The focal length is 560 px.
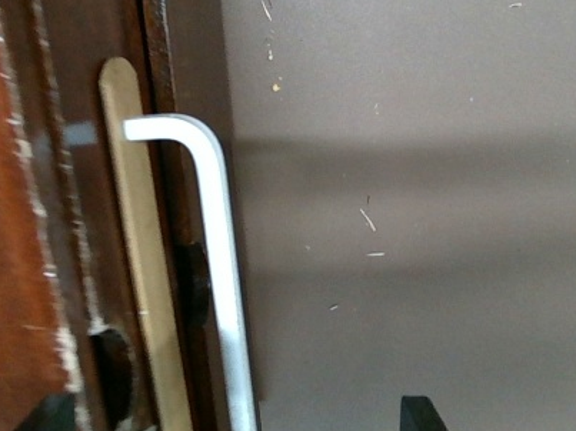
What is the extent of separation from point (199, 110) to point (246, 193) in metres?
0.100

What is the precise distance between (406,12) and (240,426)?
0.237m

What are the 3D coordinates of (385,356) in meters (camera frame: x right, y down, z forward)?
(0.066, 0.096, 0.384)

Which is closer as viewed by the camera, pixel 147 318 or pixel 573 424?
pixel 147 318

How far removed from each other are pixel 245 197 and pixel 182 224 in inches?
5.19

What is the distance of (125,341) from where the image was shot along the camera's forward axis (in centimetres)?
18.5

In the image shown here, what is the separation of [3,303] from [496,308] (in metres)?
0.305

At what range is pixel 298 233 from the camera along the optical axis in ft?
1.187

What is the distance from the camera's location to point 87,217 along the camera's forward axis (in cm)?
16.3

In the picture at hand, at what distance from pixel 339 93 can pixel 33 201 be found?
224 millimetres

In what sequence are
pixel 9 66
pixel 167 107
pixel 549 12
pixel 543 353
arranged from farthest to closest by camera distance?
1. pixel 543 353
2. pixel 549 12
3. pixel 167 107
4. pixel 9 66

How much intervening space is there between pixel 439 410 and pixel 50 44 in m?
0.351

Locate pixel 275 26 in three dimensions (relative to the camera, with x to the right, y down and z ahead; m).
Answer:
(-0.008, -0.112, 0.323)

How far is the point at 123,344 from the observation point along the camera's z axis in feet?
0.602

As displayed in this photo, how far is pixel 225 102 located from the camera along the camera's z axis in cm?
32.6

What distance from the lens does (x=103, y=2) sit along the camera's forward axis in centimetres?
17.6

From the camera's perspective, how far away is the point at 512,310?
1.197ft

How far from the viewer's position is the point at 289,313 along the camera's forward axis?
380mm

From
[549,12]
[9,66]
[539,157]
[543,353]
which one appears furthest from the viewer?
[543,353]

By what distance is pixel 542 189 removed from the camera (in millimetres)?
339

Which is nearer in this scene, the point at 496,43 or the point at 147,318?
the point at 147,318

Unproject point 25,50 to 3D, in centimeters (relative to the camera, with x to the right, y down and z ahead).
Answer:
(-6.7, -4.2, 13.6)

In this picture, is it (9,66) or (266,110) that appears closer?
(9,66)
